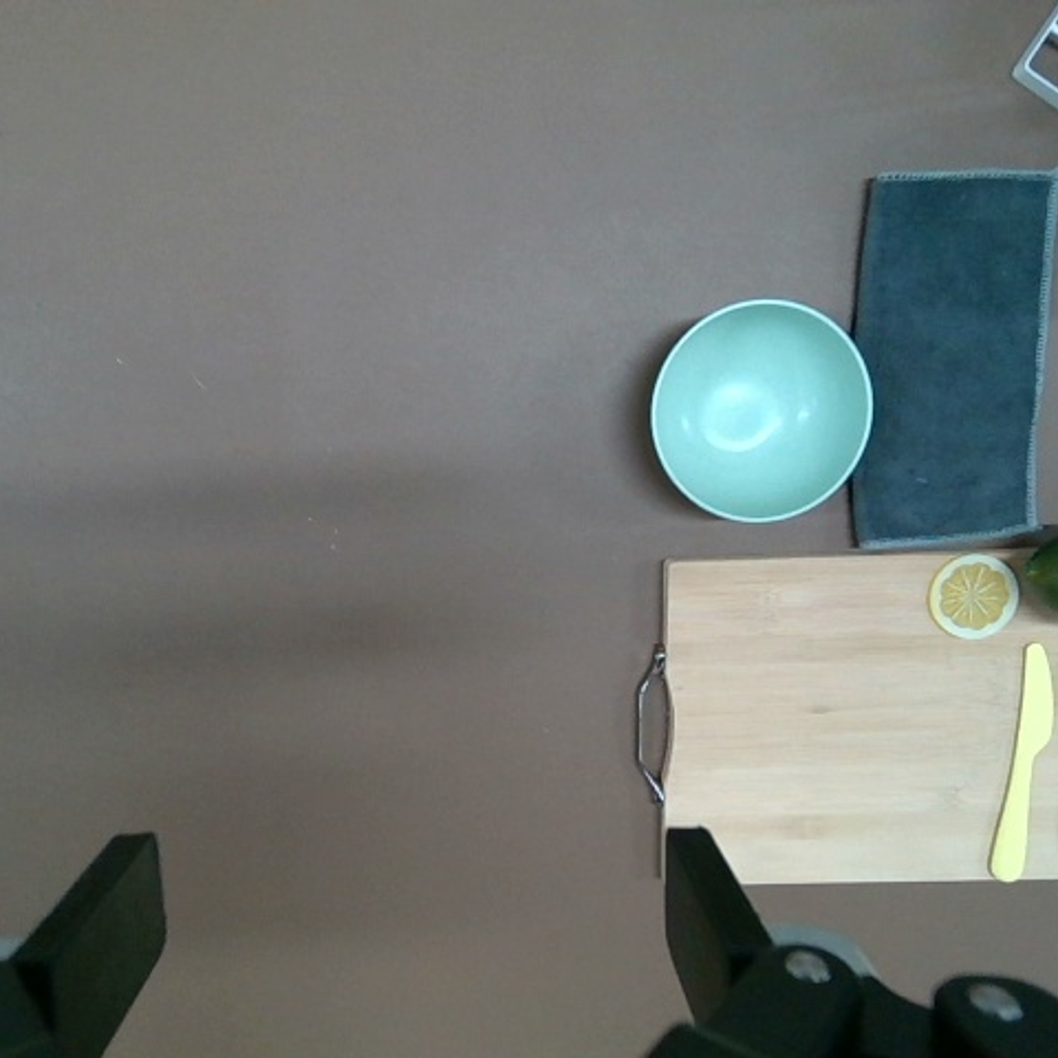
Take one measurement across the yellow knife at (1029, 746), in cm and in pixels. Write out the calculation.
Real size ≈ 16.8 cm
Opposite edges: (1007, 881), (1045, 653)
Apparent size = √((1045 − 1007)² + (881 − 653)²) = 231 px
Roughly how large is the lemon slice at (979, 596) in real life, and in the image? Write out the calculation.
Real size ≈ 5.9 cm
Opposite edges: (929, 596), (1017, 596)
Apparent size = 1017 − 929 = 88 px
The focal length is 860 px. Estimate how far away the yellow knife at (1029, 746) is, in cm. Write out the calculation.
Depth = focal length × real size / apparent size = 860 × 16.8 / 231 = 62.5 cm
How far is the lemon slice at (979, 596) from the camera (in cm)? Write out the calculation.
Depth = focal length × real size / apparent size = 860 × 5.9 / 88 = 57.7 cm
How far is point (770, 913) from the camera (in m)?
0.615
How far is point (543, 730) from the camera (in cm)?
60.0
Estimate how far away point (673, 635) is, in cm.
57.9
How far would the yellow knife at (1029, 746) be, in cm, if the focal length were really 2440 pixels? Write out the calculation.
Depth = focal length × real size / apparent size = 2440 × 16.8 / 231 = 177.5 cm
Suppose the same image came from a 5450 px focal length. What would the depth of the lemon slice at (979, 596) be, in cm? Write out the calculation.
Depth = focal length × real size / apparent size = 5450 × 5.9 / 88 = 365.4 cm
